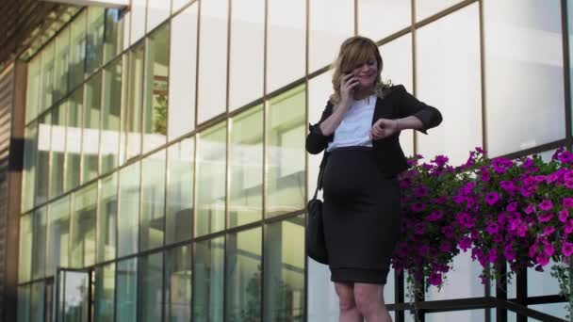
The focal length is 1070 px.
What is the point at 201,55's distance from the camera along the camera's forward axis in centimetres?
1559

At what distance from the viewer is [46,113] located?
2542 cm

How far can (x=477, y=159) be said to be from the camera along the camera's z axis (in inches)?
221

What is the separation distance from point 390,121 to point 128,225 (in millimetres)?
14644

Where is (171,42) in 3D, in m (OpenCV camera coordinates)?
(-1.80, -1.86, 16.91)

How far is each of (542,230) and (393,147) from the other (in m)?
0.70

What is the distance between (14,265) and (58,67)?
5.76 metres

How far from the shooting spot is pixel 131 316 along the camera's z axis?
18.3 meters

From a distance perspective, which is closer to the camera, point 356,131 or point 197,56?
point 356,131

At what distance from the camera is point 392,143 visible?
4.48 meters

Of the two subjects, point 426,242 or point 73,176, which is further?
point 73,176

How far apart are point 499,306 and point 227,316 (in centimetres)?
950

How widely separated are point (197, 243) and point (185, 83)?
246cm

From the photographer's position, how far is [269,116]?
524 inches

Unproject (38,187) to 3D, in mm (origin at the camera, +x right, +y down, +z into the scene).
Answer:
(-5956, 644, 25734)

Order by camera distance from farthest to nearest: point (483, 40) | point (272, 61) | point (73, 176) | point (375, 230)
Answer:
point (73, 176)
point (272, 61)
point (483, 40)
point (375, 230)

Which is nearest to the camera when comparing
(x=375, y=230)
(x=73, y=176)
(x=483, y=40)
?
(x=375, y=230)

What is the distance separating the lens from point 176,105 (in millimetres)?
16406

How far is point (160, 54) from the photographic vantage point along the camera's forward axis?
1742cm

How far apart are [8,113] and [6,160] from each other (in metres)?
1.24

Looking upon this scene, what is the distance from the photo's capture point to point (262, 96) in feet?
44.3

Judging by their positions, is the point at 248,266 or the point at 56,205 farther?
the point at 56,205

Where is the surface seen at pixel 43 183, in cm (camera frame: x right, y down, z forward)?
(-570, 52, 2520)
